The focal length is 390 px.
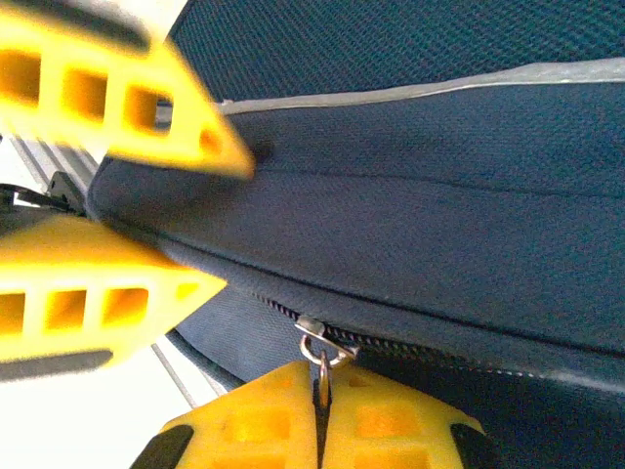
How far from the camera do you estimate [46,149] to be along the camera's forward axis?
482 mm

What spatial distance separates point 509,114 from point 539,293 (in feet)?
0.130

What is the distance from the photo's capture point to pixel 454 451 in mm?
57

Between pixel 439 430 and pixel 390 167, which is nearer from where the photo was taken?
pixel 439 430

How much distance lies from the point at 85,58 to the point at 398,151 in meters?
0.065

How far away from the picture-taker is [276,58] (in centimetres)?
11.5

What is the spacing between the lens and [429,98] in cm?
8.8

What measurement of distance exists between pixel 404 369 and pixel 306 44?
92 millimetres

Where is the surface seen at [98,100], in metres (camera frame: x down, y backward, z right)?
(-0.027, -0.075, -0.042)

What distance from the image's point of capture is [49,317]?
80 mm

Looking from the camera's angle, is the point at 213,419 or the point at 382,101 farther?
the point at 382,101

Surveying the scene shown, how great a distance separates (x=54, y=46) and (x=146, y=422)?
13.56 inches

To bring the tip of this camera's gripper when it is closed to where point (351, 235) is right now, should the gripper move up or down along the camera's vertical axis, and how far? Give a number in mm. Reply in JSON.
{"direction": "up", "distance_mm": 36}

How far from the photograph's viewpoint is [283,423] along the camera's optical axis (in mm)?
69

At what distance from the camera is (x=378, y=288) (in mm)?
67

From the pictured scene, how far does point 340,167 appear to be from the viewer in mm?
92

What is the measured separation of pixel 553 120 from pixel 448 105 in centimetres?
2.1

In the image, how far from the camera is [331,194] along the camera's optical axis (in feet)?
0.289

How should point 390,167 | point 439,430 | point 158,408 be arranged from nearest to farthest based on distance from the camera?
point 439,430
point 390,167
point 158,408

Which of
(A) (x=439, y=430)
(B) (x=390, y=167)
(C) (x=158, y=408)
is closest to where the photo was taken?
(A) (x=439, y=430)

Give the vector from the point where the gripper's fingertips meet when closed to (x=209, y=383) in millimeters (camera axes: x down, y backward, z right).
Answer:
(76, -201, -80)

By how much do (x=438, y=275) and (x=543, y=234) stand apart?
0.065 feet

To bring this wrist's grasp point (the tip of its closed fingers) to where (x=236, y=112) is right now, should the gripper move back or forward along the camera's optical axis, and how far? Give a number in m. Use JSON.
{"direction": "forward", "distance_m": 0.025}

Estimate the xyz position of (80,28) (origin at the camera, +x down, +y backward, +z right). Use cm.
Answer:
(-3.9, -7.0, -4.3)

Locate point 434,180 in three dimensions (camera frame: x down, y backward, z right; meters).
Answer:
(-0.012, -0.081, 0.026)

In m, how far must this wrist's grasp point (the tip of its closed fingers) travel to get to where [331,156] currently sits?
0.055

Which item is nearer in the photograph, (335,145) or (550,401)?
(550,401)
